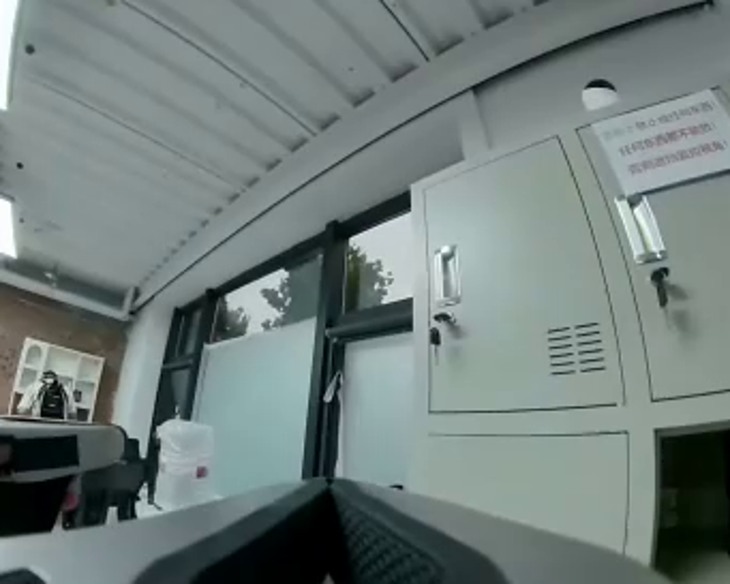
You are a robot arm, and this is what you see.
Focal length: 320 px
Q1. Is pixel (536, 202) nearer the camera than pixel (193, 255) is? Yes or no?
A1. Yes.

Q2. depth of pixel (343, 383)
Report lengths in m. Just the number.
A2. 1.59

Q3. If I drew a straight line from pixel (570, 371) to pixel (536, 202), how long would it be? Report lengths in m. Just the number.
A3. 0.26

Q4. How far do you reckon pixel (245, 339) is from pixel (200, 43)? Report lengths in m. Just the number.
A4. 1.95

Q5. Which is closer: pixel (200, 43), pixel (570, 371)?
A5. pixel (570, 371)

